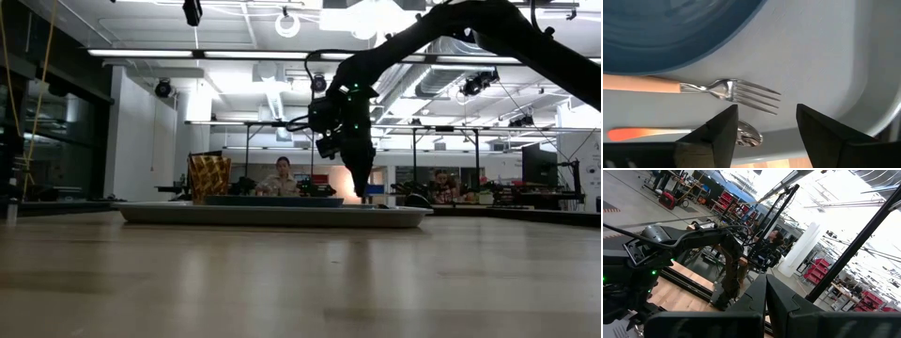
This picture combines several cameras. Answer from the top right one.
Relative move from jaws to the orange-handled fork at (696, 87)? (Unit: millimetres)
left: 67, then up: 1, then forward: 41

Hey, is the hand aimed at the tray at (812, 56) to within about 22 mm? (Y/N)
N

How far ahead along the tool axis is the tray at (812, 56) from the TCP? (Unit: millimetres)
38

